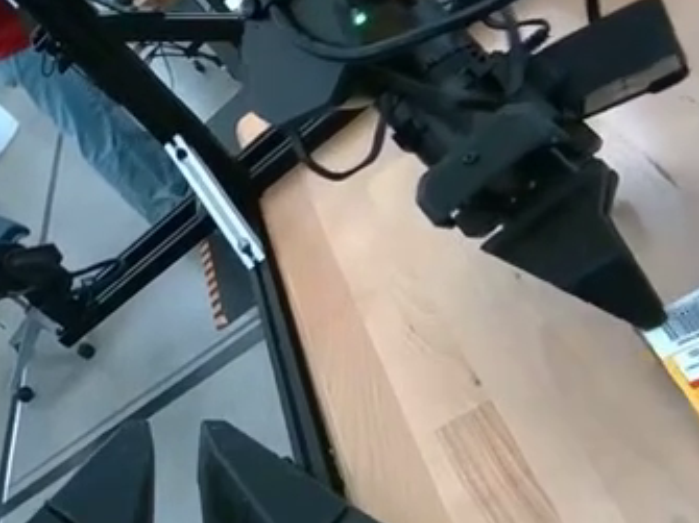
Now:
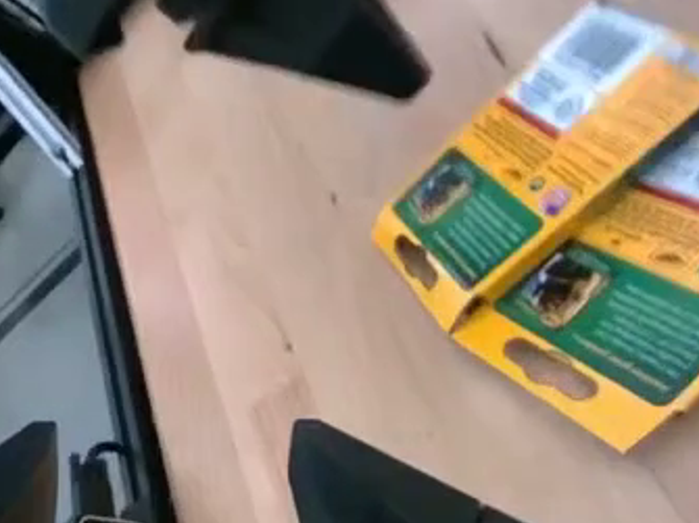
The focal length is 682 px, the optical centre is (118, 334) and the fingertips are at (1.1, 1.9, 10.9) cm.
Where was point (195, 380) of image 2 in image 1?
[375, 401]
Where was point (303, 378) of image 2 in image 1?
[491, 404]
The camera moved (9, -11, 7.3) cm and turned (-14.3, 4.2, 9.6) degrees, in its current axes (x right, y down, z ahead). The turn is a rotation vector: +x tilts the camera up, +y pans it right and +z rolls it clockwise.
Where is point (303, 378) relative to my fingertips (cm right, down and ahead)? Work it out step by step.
Same point in image 1: (491, 404)
Lens distortion: small
Corrected for the turn = (491, 404) rotated by (14.3, -4.2, -9.6) degrees = (426, 176)
Parallax in y = 176 - 378 = -202 px
Pixels from centre = 176 - 334 = -158 px
Depth = (focal length × move down - pixels from centre × move ahead) / parallax = (682 × (-11) - (-158) × 7.3) / (-202) = (-7502 - (-1153.4)) / (-202) = -6348.6 / (-202) = 31.4 cm
Right of the camera = (x - centre x) × depth / focal length = (303 - 118) × 31.4 / 682 = 8.5 cm
Down from the camera = (y - centre y) × depth / focal length = (378 - 334) × 31.4 / 682 = 2.0 cm
Offset = (right, down, depth) - fingertips = (8.5, 2.0, 31.4) - (1.1, 1.9, 10.9) = (7.4, 0.1, 20.5) cm
Between the fingers? no
